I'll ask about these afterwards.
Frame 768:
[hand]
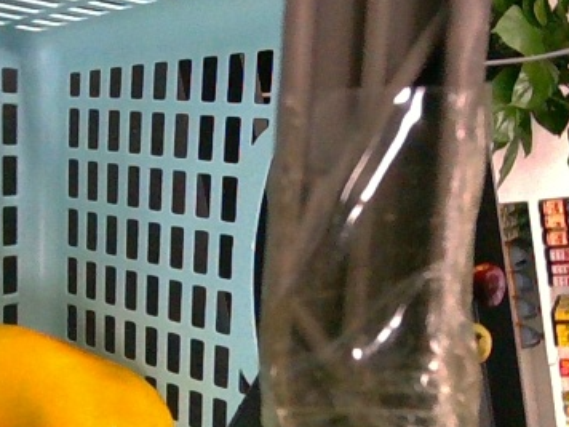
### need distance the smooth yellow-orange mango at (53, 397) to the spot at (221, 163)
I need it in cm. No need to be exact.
roughly 14 centimetres

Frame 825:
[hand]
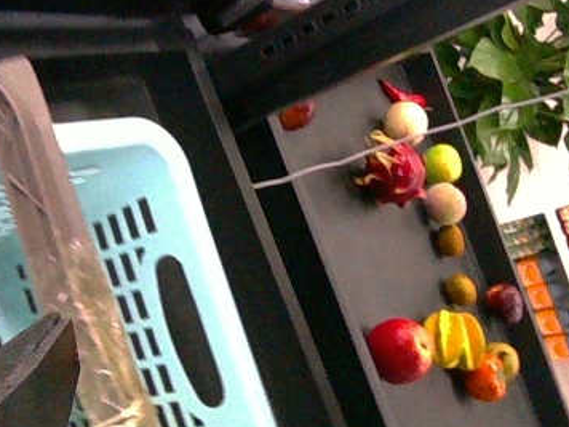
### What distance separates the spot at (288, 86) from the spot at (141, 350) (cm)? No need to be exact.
roughly 35 centimetres

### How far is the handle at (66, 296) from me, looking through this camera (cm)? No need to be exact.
roughly 19 centimetres

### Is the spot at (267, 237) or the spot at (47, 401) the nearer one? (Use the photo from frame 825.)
the spot at (47, 401)

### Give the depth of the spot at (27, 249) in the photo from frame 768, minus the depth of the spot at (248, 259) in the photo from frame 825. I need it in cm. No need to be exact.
-34 centimetres

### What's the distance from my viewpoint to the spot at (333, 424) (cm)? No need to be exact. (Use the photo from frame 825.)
roughly 70 centimetres

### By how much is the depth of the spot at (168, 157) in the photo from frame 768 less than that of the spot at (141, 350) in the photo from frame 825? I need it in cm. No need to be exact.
14 centimetres

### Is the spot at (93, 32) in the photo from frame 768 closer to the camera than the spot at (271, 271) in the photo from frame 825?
yes

